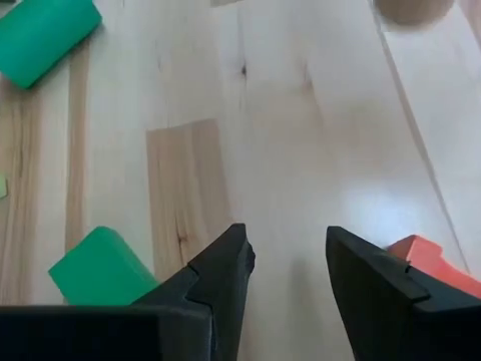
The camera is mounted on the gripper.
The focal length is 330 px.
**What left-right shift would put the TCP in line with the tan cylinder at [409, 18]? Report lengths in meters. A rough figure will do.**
0.07 meters right

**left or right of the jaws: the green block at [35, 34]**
left

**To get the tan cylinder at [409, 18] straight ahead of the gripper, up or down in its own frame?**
up

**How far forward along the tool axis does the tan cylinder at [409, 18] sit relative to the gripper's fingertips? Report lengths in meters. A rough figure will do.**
approximately 0.10 meters

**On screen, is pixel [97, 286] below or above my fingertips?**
below

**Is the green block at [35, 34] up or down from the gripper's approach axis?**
up

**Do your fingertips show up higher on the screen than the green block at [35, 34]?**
no

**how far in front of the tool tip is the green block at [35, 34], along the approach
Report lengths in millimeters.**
approximately 89 millimeters

